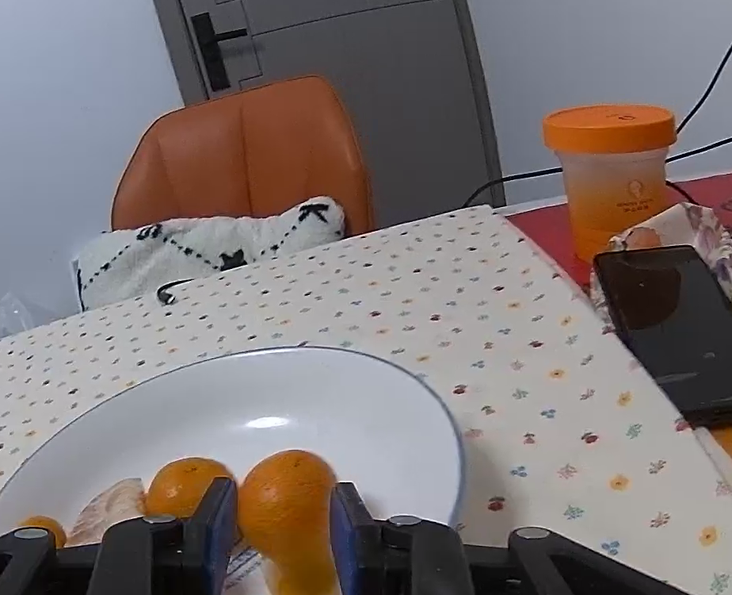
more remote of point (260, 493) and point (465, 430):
point (465, 430)
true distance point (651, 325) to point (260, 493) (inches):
8.6
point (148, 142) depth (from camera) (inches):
38.5
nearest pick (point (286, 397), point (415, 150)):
point (286, 397)
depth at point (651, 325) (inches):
11.4
